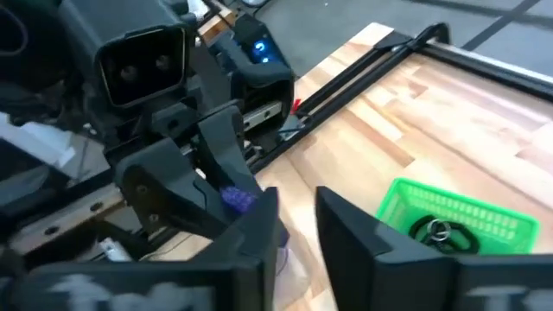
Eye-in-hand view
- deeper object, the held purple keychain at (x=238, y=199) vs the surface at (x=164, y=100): the surface at (x=164, y=100)
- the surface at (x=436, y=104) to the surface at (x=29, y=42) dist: 539 mm
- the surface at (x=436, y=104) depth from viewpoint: 491 mm
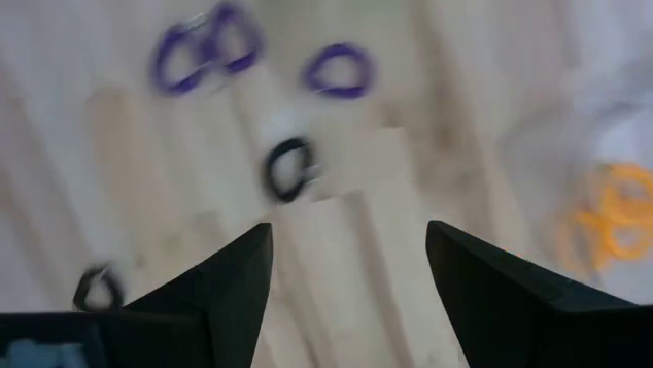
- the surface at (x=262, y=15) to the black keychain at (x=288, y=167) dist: 125 mm
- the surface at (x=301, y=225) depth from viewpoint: 302 mm
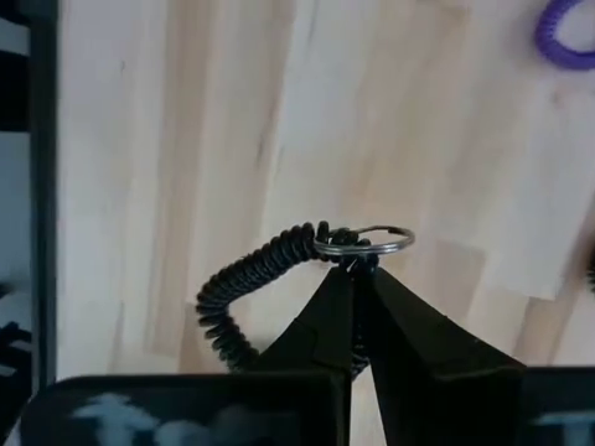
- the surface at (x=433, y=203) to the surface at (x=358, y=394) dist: 136 mm
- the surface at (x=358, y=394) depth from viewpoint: 265 mm
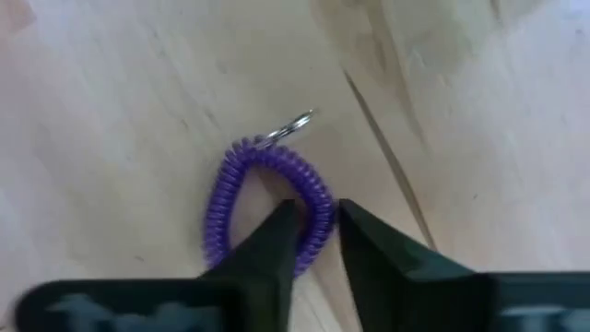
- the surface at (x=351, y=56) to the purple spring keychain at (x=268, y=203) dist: 57 mm
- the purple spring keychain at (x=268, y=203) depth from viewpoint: 102 mm
